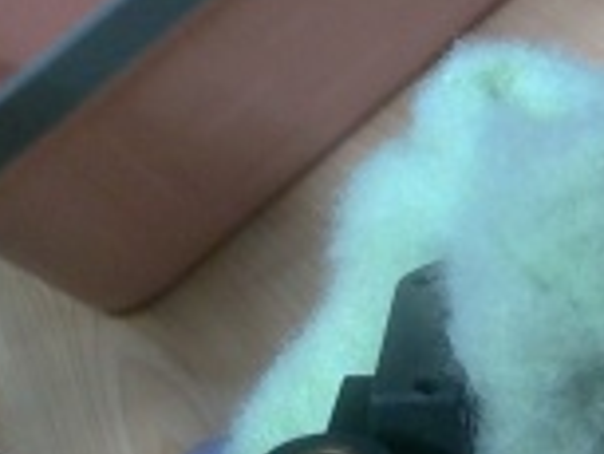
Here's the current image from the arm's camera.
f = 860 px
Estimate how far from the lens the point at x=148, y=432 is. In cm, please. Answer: 26.8
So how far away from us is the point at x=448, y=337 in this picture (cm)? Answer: 8.1
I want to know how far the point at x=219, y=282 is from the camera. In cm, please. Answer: 28.8
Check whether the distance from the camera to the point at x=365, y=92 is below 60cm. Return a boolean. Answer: True
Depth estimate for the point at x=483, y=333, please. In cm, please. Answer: 7.5
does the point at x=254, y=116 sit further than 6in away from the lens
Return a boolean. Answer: True
